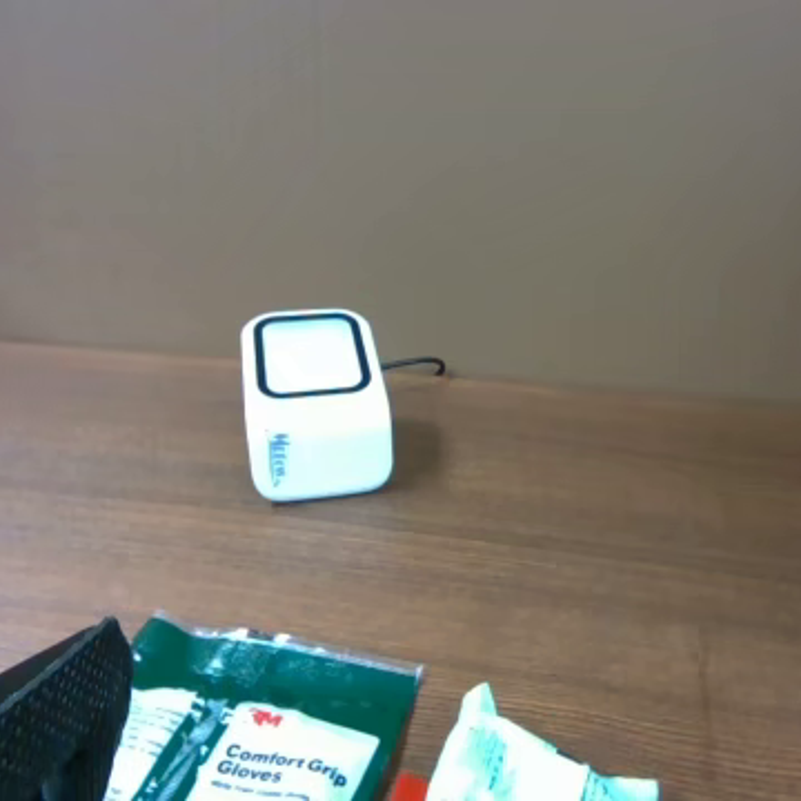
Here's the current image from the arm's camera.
Need to align with the package located at 270,715: what's my horizontal and vertical correction in inches? Number only. Positive means left and down. -> (+3.4, +6.6)
Determine how far the end effector tips are from the white box-shaped barcode scanner. (Unit: inches) Number only. -> 14.8
How far should the end effector advance along its axis to be level with the package located at 270,715 in inches? Number only. -> 5.6
